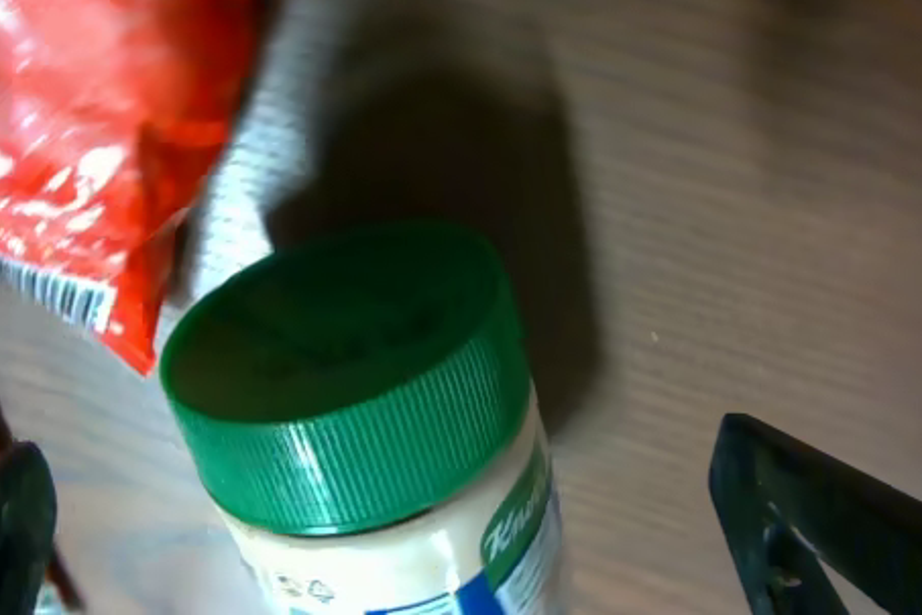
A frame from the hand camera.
**distance camera the green lid at 340,377
I need it in metres. Leave out the unit.**
0.104

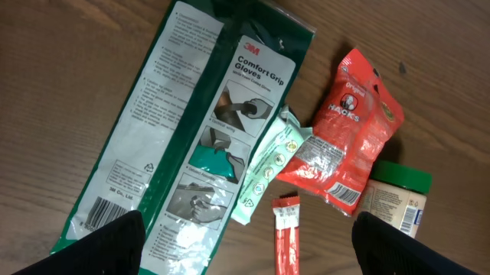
**distance camera the mint packet at 272,165
I need it in metres. Leave out the unit.**
0.256

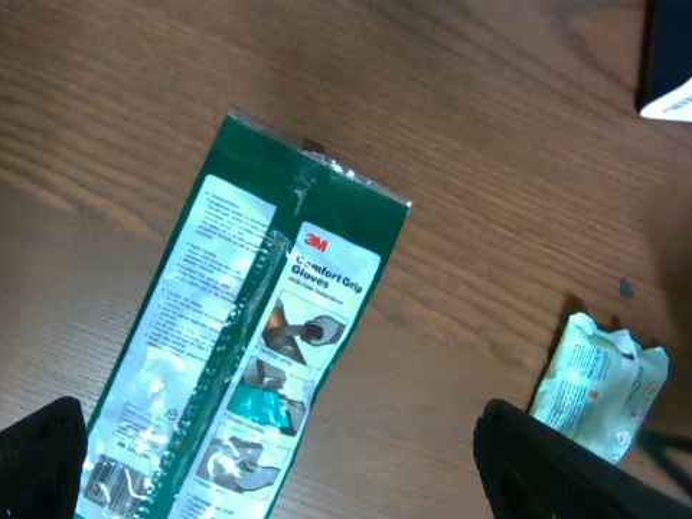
**distance camera the pale packet
I need it in metres. Leave out the unit.**
0.337

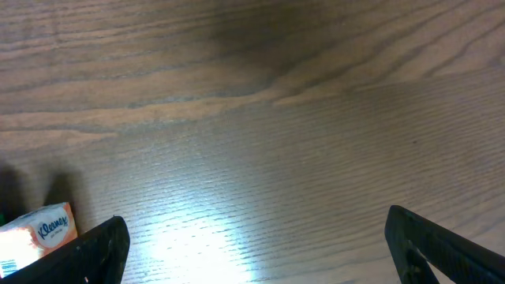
**distance camera the tissue pack at 35,232
I need it in metres. Leave out the unit.**
0.176

